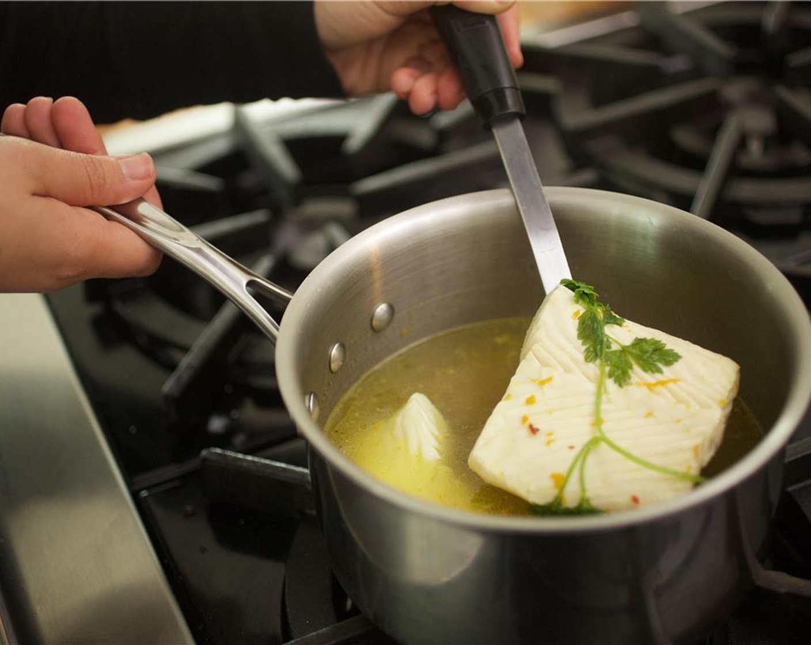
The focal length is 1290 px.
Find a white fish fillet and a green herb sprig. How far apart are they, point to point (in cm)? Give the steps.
White fish fillet: at (628, 417), depth ≈ 46.6 cm
Green herb sprig: at (620, 375), depth ≈ 47.8 cm
Offset in the image plane ≈ 1.5 cm
Depth offset = 47.8 − 46.6 = 1.2 cm
Total distance = √(offset in the image plane² + depth offset²) = √(1.5² + 1.2²) = 1.9 cm
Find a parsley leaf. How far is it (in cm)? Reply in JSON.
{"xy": [650, 355], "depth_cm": 48.5}
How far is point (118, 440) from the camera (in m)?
0.591
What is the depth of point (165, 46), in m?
0.689
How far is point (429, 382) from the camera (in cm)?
57.0
